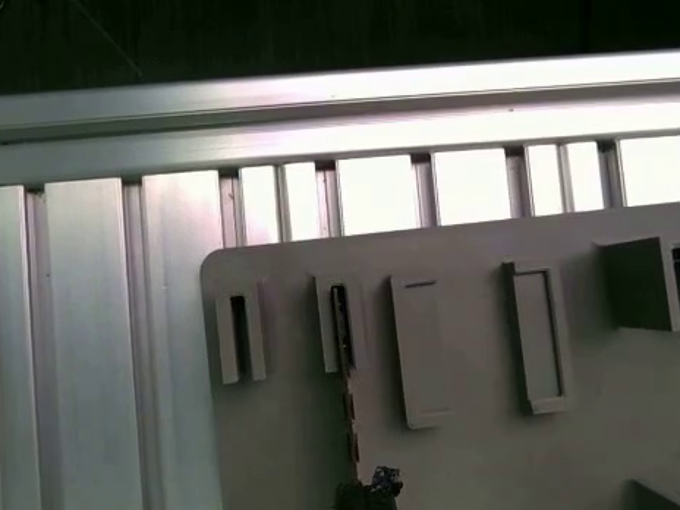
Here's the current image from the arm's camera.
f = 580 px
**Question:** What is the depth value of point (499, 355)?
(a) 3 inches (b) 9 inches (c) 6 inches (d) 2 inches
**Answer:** b

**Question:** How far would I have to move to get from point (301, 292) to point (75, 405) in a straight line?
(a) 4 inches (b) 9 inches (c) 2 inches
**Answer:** a

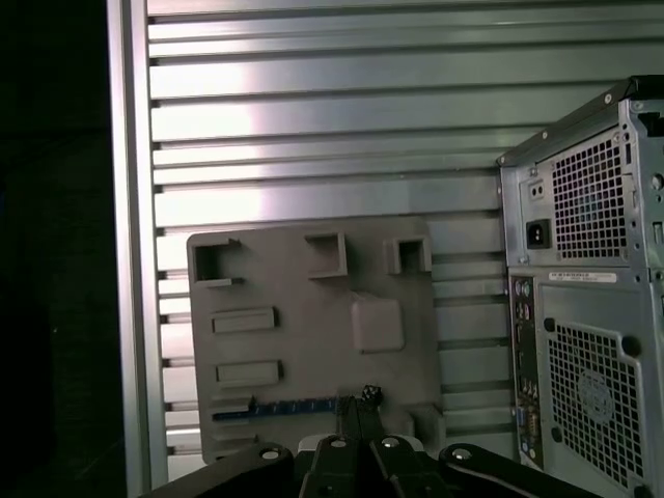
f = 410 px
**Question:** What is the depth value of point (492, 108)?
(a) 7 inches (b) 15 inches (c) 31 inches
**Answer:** b

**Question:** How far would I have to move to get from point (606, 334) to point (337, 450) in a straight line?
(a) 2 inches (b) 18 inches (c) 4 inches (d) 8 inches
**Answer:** d

